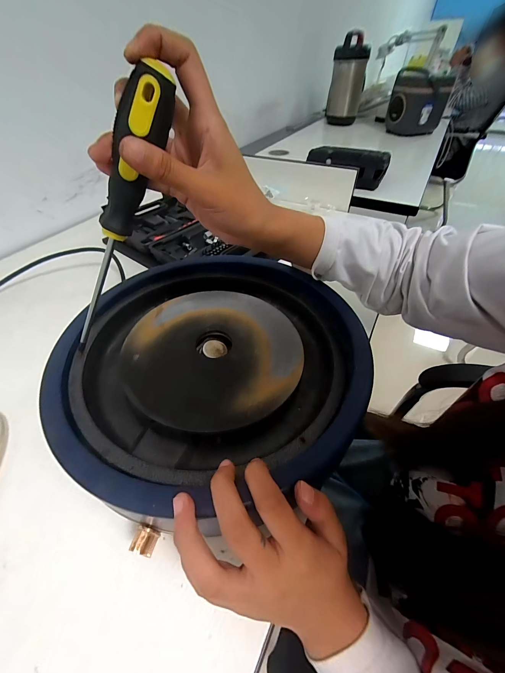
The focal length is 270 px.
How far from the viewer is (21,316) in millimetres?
437

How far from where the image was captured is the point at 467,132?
1.565m

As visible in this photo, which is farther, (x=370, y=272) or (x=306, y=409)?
(x=370, y=272)

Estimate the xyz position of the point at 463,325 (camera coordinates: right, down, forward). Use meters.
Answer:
(0.230, -0.012, 0.296)

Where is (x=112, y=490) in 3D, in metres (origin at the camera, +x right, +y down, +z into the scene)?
(-0.092, 0.101, 0.178)

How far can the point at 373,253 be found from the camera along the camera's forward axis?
288 millimetres

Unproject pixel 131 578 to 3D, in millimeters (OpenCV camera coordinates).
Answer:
(-96, 193, 216)

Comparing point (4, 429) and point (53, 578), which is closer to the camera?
point (53, 578)

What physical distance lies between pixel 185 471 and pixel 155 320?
167 mm

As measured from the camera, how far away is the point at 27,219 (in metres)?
0.587

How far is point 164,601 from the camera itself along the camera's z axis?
21.1cm

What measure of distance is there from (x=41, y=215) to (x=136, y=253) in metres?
0.272

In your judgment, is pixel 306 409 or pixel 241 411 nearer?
pixel 241 411

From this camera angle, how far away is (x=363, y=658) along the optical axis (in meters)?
0.175

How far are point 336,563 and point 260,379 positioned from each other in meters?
0.141

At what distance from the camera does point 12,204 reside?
21.43 inches

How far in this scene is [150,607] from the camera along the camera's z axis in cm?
20.7

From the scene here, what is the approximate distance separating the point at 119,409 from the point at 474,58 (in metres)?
2.553

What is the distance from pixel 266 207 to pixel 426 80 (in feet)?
4.394

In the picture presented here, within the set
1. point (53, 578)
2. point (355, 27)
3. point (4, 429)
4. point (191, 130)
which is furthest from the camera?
point (355, 27)

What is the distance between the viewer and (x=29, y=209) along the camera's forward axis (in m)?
0.573

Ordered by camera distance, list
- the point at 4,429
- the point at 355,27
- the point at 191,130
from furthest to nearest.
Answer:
1. the point at 355,27
2. the point at 4,429
3. the point at 191,130

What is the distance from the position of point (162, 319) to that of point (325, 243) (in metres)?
0.190
